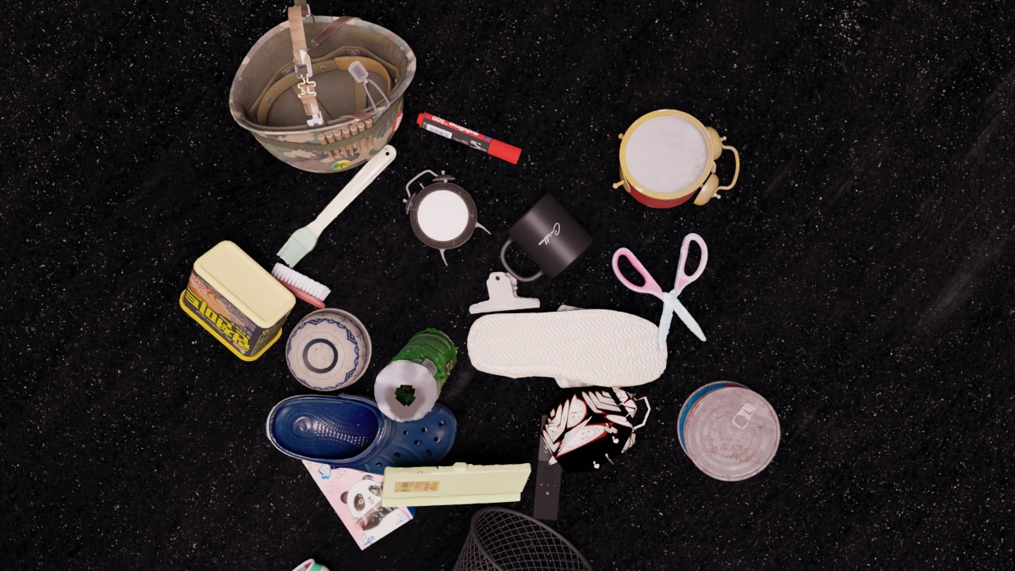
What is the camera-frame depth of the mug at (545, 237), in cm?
97.0
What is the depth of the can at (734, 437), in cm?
100.8
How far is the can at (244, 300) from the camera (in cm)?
95.1
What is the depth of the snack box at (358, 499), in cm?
101.7
